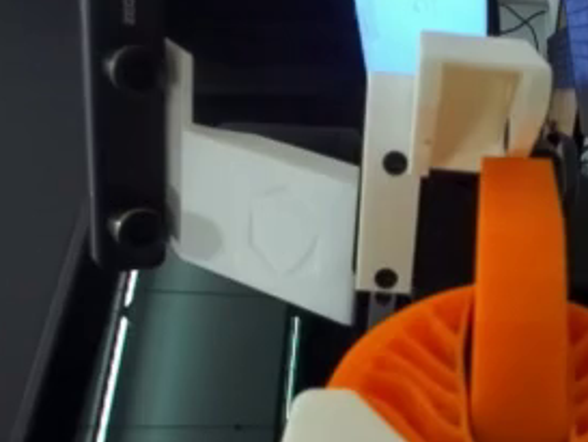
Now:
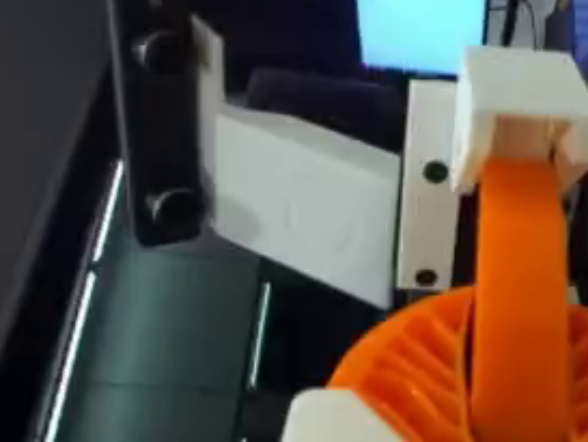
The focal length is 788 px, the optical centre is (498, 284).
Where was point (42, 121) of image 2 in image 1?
[64, 174]
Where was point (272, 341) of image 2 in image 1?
[303, 376]
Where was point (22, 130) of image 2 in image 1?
[46, 184]
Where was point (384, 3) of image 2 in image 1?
[387, 35]
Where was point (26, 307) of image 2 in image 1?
[59, 357]
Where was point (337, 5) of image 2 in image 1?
[344, 39]
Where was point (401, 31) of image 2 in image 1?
[406, 61]
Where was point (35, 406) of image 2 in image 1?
out of view
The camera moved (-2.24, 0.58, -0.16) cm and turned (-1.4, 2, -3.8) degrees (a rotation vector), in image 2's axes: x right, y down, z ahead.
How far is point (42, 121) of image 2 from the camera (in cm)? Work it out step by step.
In image 1: (64, 174)
Lens distortion: small
Corrected for the turn = (64, 174) rotated by (1.4, -2, 3.8) degrees = (35, 122)
Shift in x = 35 − 42 = -7 px, too small to triangulate
Estimated depth ≈ 292.8 cm
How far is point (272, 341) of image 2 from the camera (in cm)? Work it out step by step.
In image 1: (303, 376)
Lens distortion: small
Corrected for the turn = (303, 376) rotated by (1.4, -2, 3.8) degrees = (269, 343)
Shift in x = 269 − 272 = -3 px, too small to triangulate
Estimated depth ≈ 390.5 cm
